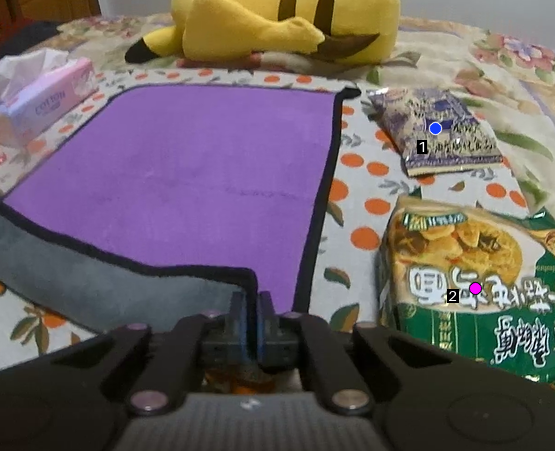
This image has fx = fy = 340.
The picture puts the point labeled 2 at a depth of 6 inches.
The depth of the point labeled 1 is 12 inches.
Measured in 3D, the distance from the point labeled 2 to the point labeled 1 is 7 inches.
